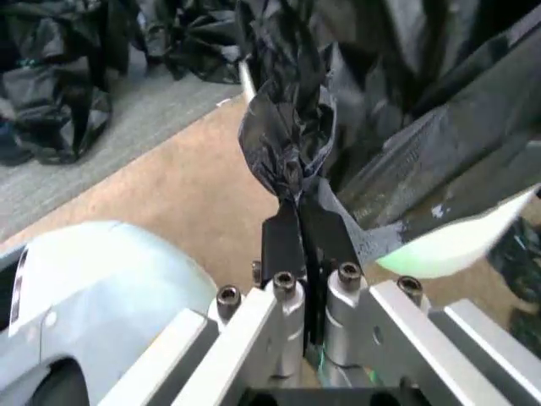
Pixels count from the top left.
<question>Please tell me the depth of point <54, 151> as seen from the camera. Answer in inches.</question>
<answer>29.7in</answer>
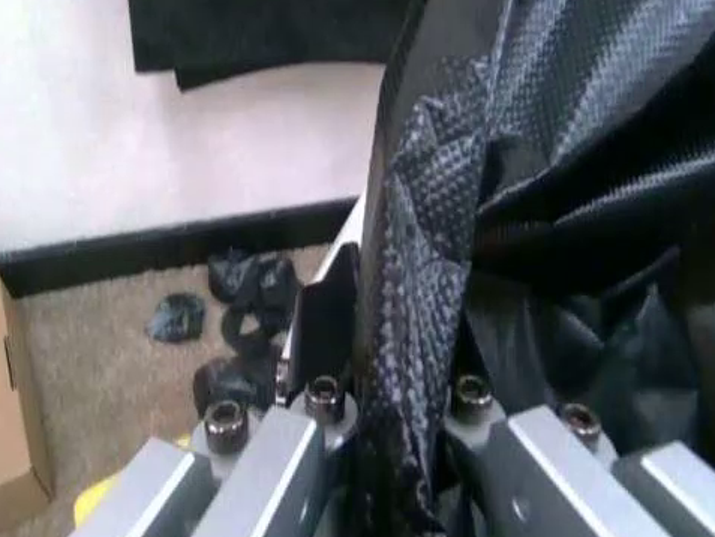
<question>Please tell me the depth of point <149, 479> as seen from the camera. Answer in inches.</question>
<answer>2.9in</answer>
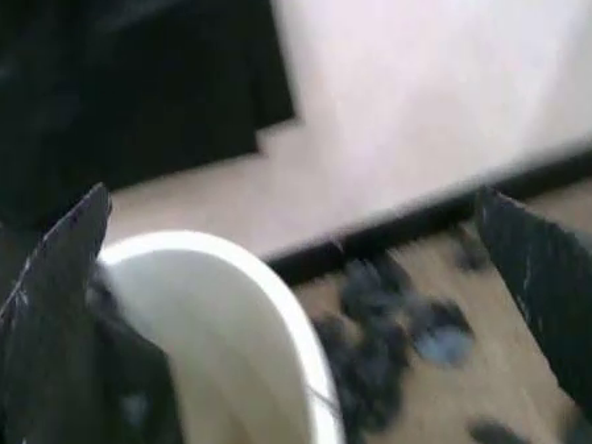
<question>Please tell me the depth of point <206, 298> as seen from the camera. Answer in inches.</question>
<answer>12.3in</answer>
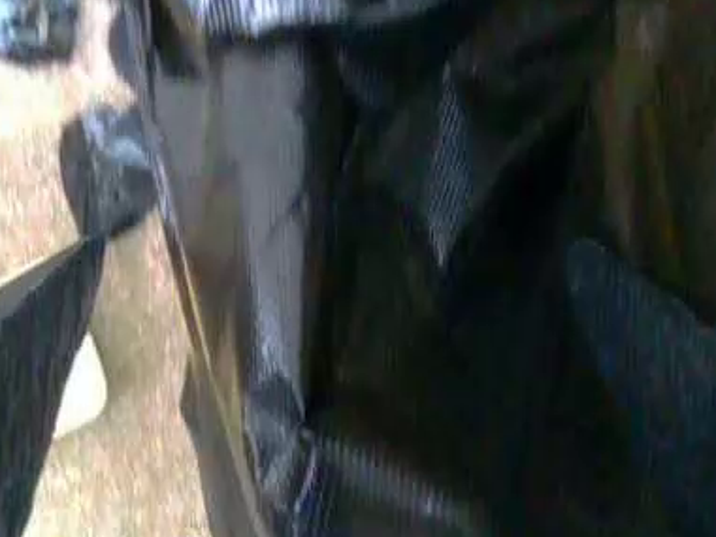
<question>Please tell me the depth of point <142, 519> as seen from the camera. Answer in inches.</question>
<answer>12.8in</answer>
